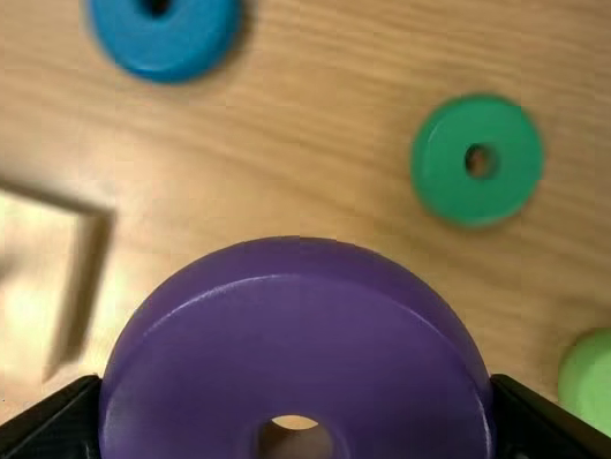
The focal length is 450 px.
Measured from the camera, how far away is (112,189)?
217mm

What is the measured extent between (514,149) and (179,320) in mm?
171

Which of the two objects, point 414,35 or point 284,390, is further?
point 414,35

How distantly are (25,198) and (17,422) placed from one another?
0.523 ft

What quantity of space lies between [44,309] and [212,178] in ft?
0.328

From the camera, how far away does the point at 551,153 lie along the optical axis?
8.46 inches

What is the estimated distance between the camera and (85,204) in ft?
0.715

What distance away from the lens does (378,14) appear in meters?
0.208

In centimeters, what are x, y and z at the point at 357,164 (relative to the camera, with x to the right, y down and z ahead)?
(2.5, -3.1, 21.6)

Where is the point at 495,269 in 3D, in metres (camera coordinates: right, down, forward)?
(0.093, 0.020, 0.221)

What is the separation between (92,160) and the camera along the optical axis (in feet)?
0.708

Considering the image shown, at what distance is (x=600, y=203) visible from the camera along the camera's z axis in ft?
0.713

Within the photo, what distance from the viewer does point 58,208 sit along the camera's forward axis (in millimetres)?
201

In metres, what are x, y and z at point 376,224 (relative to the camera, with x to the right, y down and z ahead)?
(0.034, -0.002, 0.219)

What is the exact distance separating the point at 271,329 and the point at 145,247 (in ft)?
0.533

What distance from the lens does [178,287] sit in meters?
0.080

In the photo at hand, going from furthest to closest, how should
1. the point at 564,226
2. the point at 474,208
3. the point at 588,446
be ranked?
1. the point at 564,226
2. the point at 474,208
3. the point at 588,446

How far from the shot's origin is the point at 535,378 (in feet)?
0.745

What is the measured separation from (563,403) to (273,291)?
0.682ft

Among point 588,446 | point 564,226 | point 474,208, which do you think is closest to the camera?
point 588,446

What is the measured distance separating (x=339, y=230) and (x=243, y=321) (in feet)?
0.482

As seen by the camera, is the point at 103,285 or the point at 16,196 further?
the point at 103,285

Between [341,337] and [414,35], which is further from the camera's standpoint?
[414,35]
